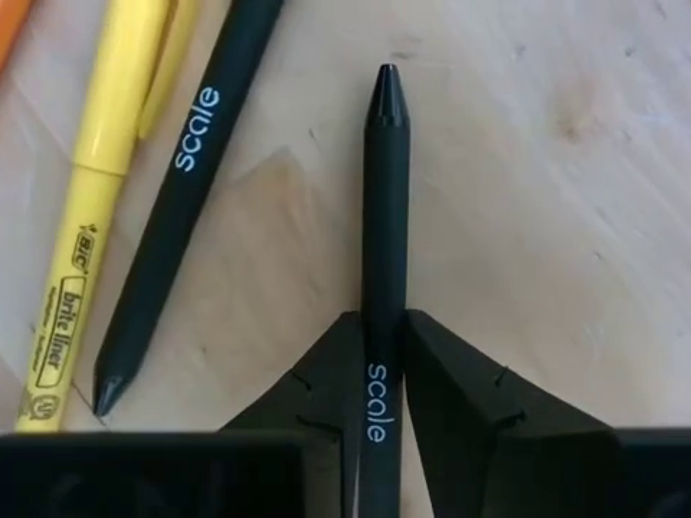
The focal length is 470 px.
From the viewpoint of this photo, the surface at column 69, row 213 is 88 millimeters away.
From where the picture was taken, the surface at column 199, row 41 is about 87 millimeters away.
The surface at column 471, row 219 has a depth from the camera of 85 millimeters.
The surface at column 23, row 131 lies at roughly 88 millimeters from the camera.
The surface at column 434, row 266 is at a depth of 88 millimeters.
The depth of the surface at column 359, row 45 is 85 millimeters.
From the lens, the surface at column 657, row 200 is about 82 millimeters away.
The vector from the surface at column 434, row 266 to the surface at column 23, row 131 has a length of 81 millimeters.
